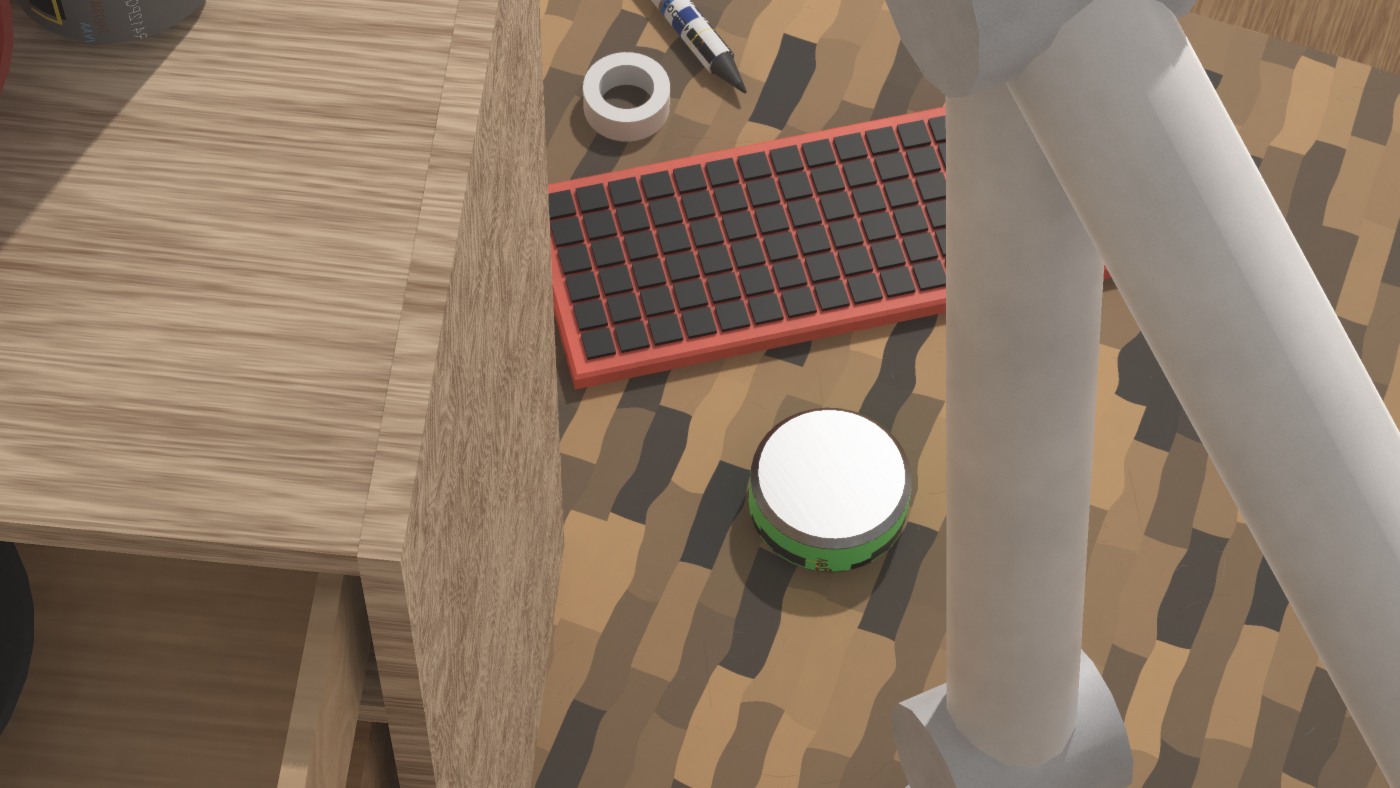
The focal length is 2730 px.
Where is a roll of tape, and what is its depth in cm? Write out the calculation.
Location: (626, 74)
Edges: (583, 97), (669, 97)
Size in pixels = 669 - 583 = 86 px
Actual size ~ 5.0 cm
Distance = focal length * actual size / size in pixels = 2730 * 5.0 / 86 = 158.7 cm
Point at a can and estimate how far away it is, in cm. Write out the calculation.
Location: (829, 489)
Edges: (823, 571), (836, 408)
Size in pixels = sqrt((836 - 823)**2 + (571 - 408)**2) = 164 px
Actual size ~ 8.8 cm
Distance = focal length * actual size / size in pixels = 2730 * 8.8 / 164 = 146.5 cm
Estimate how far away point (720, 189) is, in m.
1.548
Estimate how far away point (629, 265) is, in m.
1.524
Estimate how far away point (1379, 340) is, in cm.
152.6
